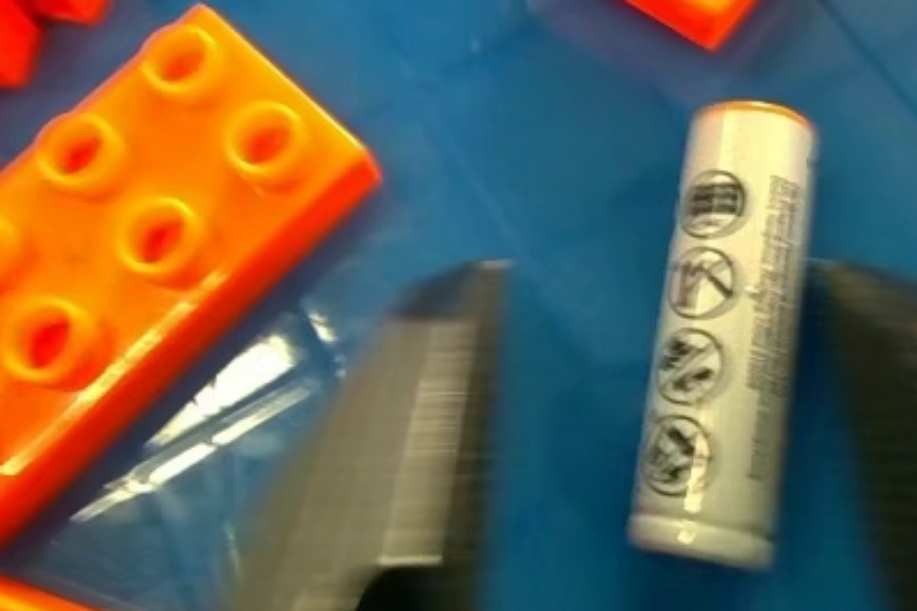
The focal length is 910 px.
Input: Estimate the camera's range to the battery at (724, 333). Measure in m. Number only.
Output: 0.095
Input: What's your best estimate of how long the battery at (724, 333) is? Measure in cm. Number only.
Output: 5.0
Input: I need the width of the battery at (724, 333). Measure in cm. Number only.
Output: 1.5
